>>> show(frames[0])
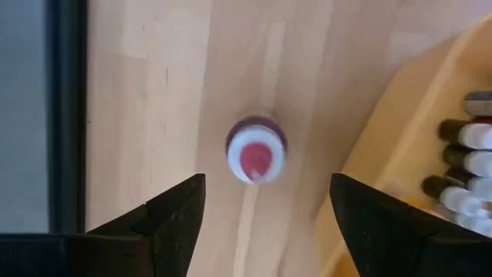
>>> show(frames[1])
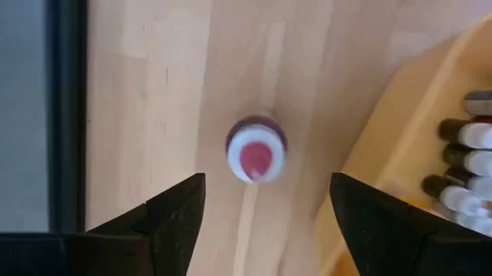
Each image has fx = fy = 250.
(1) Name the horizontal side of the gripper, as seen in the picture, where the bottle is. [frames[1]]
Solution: Right.
